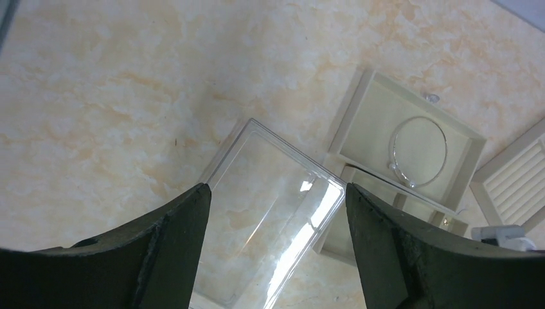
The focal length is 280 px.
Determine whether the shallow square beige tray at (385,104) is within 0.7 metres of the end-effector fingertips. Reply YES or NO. YES.
